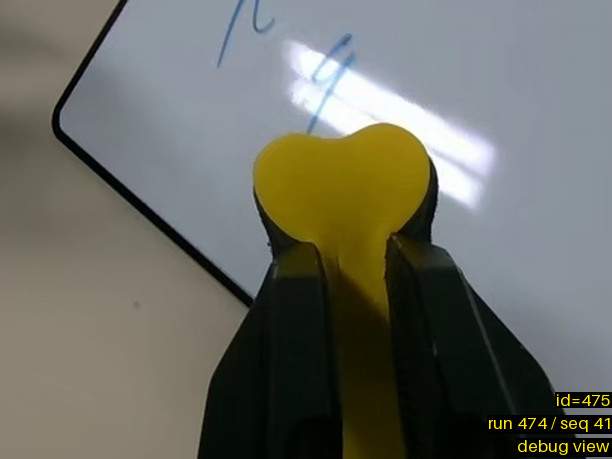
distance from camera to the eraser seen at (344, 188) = 10 centimetres
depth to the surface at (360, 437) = 9 centimetres
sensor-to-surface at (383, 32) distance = 20 centimetres
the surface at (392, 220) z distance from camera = 10 centimetres
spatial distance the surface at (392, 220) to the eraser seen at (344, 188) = 1 centimetre
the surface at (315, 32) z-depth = 21 centimetres
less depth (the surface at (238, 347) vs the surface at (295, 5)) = the surface at (238, 347)
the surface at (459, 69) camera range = 19 centimetres
